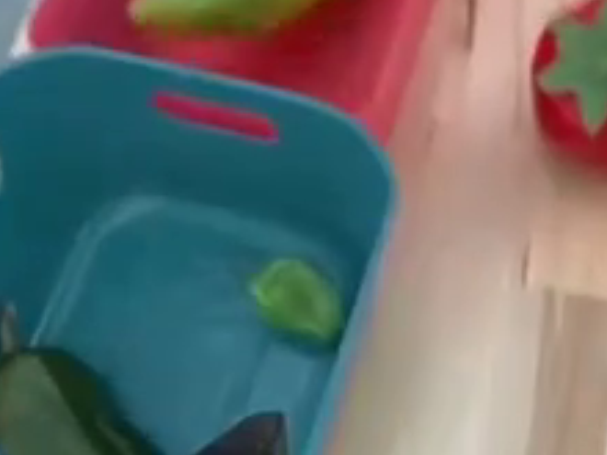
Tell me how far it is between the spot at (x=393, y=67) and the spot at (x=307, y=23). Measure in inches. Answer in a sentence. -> Going straight from the spot at (x=393, y=67) to the spot at (x=307, y=23) covers 3.6 inches.
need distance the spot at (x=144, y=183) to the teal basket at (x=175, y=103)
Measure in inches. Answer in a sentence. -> Between the spot at (x=144, y=183) and the teal basket at (x=175, y=103), the distance is 2.2 inches.
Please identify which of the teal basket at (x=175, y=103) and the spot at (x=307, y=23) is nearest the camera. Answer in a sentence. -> Of the two, the teal basket at (x=175, y=103) and the spot at (x=307, y=23), the one nearest the camera is the teal basket at (x=175, y=103).
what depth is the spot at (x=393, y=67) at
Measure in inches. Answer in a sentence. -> Seen from the camera, the spot at (x=393, y=67) lies at a depth of 12.1 inches.
